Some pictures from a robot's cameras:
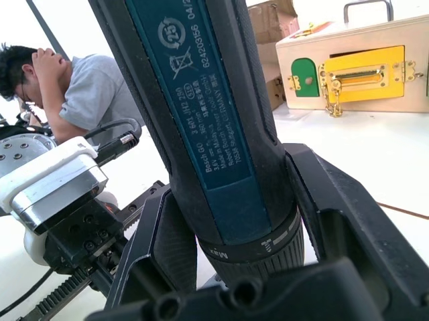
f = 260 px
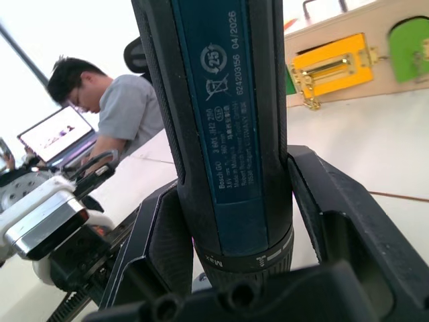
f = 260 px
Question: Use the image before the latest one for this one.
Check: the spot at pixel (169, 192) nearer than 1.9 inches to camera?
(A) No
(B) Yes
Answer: A

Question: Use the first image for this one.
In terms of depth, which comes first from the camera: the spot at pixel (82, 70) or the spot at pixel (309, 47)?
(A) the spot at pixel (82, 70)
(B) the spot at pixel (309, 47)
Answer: B

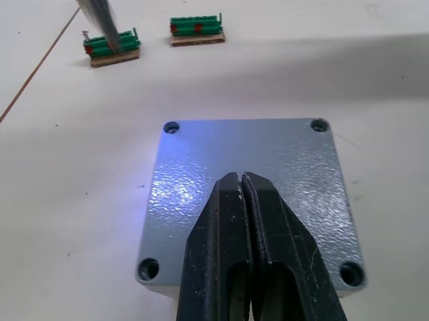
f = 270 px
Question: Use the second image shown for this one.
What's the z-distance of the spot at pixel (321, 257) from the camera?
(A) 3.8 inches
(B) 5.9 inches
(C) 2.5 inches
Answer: C

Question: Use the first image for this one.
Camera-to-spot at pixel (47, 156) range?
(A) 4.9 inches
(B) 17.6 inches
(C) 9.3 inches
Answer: A

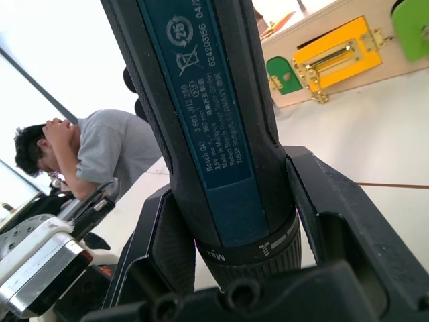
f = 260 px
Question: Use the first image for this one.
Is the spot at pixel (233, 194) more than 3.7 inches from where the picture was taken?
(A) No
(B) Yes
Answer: A

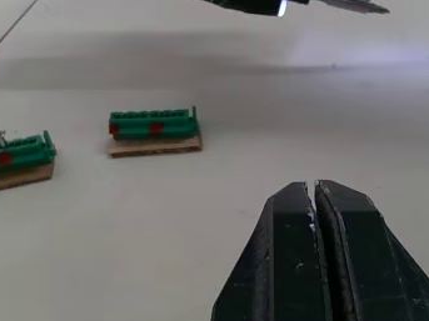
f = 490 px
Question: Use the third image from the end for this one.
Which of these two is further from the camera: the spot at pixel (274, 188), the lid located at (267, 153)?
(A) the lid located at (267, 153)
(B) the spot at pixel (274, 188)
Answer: A

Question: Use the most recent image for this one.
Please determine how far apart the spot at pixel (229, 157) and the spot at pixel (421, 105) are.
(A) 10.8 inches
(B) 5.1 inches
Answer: B

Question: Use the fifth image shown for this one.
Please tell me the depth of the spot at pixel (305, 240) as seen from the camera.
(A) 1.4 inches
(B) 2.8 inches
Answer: B

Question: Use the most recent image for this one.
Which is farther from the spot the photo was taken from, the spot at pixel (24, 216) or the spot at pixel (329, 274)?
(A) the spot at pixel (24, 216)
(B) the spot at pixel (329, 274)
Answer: A

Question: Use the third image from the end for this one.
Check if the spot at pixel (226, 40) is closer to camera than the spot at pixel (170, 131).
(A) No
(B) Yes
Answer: A

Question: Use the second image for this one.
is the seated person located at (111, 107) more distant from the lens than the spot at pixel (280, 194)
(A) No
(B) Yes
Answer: B

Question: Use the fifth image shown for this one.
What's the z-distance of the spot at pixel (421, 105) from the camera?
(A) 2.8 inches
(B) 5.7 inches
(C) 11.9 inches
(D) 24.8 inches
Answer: C

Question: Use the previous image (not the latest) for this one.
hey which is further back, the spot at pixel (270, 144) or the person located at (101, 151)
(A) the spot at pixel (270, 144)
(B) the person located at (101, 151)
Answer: B

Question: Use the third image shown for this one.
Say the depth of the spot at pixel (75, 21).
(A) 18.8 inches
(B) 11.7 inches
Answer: B

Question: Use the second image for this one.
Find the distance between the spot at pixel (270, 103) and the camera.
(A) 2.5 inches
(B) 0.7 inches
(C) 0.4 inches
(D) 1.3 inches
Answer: A

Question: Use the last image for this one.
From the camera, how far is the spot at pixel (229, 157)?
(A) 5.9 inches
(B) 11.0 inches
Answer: B

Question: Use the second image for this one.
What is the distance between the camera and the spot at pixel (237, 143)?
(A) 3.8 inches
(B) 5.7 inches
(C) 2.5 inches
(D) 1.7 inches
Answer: C

